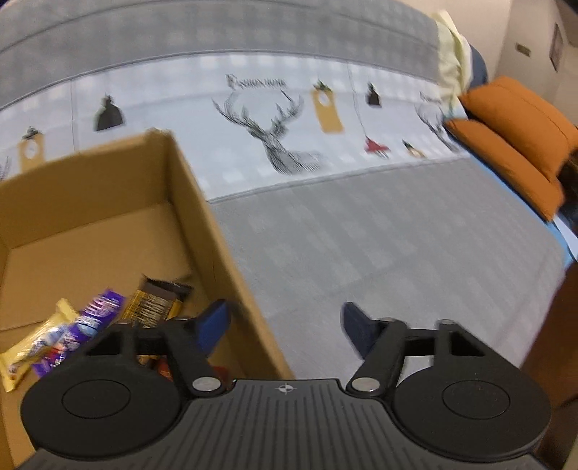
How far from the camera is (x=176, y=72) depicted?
1.280 feet

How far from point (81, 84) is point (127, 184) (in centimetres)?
28.1

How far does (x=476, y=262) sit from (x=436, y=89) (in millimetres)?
705

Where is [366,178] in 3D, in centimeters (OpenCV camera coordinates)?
(14.9, -12.3, 49.2)

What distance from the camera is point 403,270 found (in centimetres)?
33.3

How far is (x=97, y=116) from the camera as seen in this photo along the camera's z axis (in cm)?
34.1

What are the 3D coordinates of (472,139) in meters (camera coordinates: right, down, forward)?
(0.650, -0.365, 0.742)

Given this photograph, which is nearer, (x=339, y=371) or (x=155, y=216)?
(x=339, y=371)

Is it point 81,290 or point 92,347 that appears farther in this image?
point 81,290

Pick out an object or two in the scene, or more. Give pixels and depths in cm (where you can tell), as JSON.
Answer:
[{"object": "grey cover", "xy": [379, 246], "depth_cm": 36.1}, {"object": "gold bar", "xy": [33, 347]}]

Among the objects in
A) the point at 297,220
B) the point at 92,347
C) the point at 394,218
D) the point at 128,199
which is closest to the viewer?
the point at 92,347

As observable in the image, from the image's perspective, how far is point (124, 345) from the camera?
0.068 m

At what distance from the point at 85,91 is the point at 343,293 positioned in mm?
527

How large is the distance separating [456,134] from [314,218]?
77.7 centimetres

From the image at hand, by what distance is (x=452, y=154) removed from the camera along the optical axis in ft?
2.284

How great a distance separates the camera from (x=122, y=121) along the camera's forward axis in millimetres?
365

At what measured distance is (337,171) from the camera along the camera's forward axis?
1.609ft

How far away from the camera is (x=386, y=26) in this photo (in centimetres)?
53.4
